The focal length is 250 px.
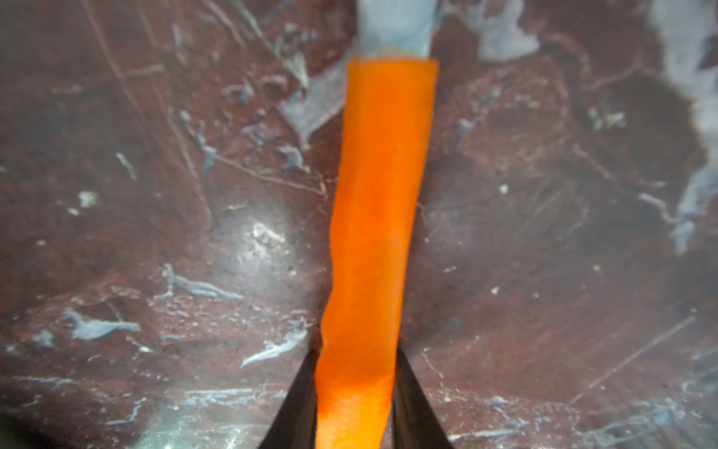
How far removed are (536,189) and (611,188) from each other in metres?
0.018

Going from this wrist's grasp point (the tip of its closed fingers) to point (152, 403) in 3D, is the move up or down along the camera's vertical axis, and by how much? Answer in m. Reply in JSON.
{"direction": "down", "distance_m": 0.026}

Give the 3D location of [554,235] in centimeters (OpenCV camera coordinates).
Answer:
(5.4, 0.4, 6.8)

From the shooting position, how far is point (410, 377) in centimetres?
7.7

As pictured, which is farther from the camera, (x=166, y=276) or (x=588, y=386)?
(x=588, y=386)

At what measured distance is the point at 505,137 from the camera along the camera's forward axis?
5.5 centimetres

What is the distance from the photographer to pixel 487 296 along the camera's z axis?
0.080 m

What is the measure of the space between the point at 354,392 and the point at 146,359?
82 millimetres

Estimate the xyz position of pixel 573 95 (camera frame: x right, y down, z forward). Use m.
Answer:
(0.045, -0.024, 0.051)

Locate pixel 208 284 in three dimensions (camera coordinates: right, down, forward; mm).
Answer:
(-44, 18, 77)

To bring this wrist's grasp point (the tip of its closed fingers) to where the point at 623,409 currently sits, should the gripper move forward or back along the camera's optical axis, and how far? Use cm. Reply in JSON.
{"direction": "forward", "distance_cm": 2.3}

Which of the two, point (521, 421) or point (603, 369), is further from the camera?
point (521, 421)

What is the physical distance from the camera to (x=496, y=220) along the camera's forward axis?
0.066 m

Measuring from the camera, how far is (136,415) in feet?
0.391

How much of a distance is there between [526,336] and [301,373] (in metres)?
0.079

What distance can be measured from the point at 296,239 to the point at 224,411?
0.335 ft

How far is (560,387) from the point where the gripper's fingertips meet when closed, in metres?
0.091

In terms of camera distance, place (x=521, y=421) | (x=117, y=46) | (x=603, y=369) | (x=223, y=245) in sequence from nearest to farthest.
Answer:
(x=117, y=46) → (x=223, y=245) → (x=603, y=369) → (x=521, y=421)

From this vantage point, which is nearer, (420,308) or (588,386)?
(420,308)

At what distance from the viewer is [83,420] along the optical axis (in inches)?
4.79

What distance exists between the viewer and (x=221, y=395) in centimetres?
11.0

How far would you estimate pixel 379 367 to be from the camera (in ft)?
0.243

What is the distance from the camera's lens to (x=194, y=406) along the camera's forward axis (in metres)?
0.115

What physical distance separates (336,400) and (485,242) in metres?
0.063

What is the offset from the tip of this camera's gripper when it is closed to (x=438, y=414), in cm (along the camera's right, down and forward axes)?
(4.0, 3.5, 2.5)

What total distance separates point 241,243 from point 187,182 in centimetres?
1.9

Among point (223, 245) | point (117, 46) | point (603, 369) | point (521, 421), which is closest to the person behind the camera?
point (117, 46)
